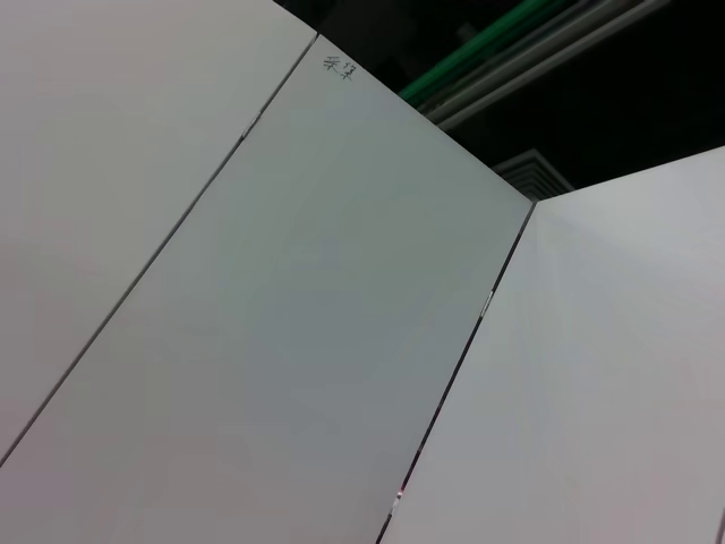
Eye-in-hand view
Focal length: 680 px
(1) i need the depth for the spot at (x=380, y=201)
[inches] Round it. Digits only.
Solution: 36
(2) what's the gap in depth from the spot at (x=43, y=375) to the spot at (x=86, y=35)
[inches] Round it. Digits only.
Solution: 4
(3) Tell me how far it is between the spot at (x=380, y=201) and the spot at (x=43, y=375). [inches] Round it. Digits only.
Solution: 18
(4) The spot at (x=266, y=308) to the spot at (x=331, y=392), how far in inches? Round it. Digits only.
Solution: 5
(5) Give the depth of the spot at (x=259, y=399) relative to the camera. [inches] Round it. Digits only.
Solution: 31
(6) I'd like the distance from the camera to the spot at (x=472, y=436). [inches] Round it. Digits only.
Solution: 32
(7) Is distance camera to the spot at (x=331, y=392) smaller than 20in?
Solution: Nope
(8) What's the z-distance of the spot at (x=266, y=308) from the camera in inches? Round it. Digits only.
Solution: 33
